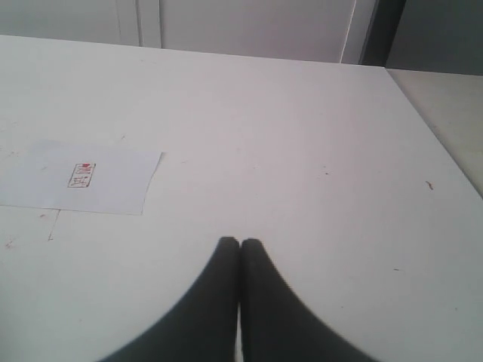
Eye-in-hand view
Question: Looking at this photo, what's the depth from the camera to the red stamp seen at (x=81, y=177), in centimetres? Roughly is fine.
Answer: Its depth is about 38 cm.

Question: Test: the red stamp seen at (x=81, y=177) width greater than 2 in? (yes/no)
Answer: No.

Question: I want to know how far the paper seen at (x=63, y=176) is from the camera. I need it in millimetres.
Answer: Looks like 375 mm.

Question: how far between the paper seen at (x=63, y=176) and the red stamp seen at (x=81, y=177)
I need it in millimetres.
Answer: Somewhere around 18 mm.

